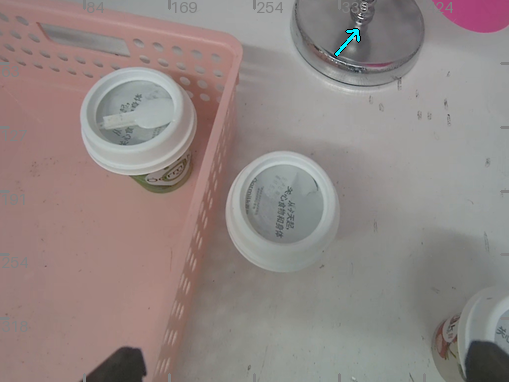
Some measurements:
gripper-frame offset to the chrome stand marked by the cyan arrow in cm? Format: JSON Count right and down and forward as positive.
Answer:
{"right_cm": 7.6, "down_cm": -4.9, "forward_cm": 31.7}
